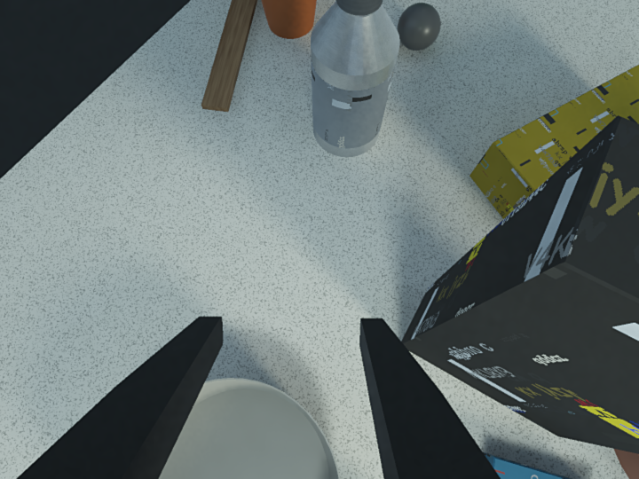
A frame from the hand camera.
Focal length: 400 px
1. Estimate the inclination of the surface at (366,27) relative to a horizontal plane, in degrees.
58
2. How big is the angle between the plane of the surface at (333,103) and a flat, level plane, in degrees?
90
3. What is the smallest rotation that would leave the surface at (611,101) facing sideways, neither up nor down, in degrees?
90
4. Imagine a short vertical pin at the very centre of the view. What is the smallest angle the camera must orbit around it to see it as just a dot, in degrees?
20
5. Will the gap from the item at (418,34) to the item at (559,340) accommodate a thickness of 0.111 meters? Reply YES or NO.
YES
